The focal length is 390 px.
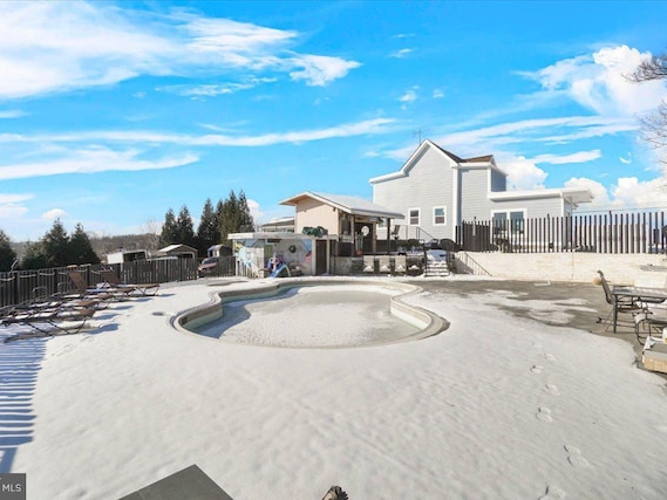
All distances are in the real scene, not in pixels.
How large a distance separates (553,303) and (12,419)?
12.1m

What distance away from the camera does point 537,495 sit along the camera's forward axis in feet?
9.14

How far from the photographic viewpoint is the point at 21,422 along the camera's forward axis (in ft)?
12.4

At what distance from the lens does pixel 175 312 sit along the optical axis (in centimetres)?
974

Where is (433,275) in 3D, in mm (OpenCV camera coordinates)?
(5225, 1362, 20622)

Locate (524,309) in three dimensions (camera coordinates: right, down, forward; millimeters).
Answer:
(4959, 1557, 10270)

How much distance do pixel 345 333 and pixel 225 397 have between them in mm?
5167

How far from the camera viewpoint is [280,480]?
2.87 m

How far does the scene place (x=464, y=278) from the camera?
19.4m

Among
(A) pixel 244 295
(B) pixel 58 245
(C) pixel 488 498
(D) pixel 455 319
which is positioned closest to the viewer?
(C) pixel 488 498

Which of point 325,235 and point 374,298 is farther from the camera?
point 325,235

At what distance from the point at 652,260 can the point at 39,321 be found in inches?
800

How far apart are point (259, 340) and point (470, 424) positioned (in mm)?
5733

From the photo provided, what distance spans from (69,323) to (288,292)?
9.20 metres

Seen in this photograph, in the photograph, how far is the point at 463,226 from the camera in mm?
21788

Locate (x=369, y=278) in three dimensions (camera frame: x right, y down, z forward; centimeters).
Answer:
(180, 141, 1951)

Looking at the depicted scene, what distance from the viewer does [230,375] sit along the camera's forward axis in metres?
5.10

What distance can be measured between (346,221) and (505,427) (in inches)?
824

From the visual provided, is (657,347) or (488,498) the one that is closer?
(488,498)

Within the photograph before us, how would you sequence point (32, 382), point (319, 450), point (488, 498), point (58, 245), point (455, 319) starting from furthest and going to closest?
point (58, 245), point (455, 319), point (32, 382), point (319, 450), point (488, 498)

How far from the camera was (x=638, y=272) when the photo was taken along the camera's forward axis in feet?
51.8

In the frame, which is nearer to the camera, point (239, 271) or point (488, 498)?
point (488, 498)

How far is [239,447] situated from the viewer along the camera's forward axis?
3.29m
